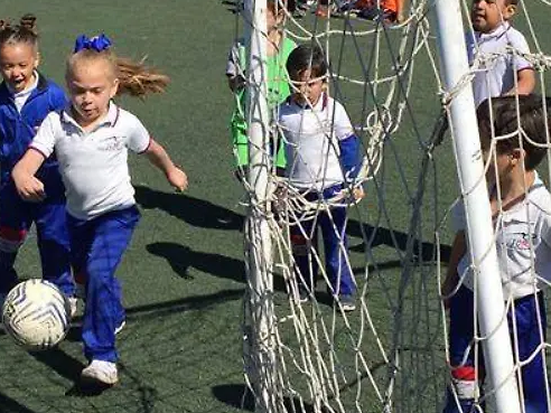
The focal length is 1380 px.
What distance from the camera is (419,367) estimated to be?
4.82 metres

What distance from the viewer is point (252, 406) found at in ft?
20.8

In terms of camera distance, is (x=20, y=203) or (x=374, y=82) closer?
(x=374, y=82)

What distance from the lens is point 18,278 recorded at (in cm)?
792

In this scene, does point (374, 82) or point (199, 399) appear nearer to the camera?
point (374, 82)

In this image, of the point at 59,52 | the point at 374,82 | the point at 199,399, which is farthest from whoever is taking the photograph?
the point at 59,52

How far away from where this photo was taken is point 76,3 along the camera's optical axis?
18129 millimetres

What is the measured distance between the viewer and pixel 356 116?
875cm

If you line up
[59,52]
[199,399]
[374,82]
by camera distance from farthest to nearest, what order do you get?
[59,52], [199,399], [374,82]

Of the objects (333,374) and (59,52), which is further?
(59,52)

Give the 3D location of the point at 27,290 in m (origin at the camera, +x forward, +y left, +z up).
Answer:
(6.18, 1.12, -0.38)

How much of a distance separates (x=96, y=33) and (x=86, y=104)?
9.90m

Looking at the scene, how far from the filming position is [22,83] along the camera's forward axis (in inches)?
284

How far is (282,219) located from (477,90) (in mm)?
2696

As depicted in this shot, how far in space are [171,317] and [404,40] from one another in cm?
347

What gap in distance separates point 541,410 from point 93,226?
228 centimetres

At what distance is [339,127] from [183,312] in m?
1.32

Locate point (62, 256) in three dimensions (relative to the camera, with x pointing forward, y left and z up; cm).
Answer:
(719, 112, -26)

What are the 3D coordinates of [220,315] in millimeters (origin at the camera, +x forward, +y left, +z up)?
(7509, 301, -590)

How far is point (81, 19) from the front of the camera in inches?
666

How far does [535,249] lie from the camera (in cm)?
538

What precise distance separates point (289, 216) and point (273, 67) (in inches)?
23.7

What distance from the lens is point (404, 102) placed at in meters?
4.23
